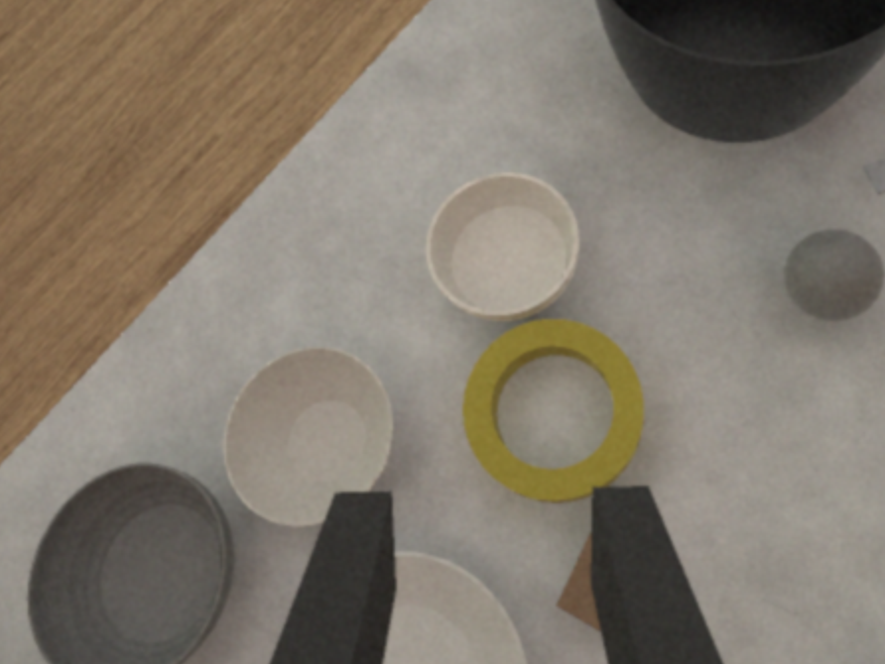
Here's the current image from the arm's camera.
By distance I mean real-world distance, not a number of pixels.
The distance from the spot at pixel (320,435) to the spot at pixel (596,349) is 7.6 in.
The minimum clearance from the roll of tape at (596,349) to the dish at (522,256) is 0.2 in.
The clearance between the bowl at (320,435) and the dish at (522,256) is 2.6 in.
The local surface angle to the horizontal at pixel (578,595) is 0 deg.
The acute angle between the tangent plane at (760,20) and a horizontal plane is 0 deg.
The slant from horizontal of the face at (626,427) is 0 deg.
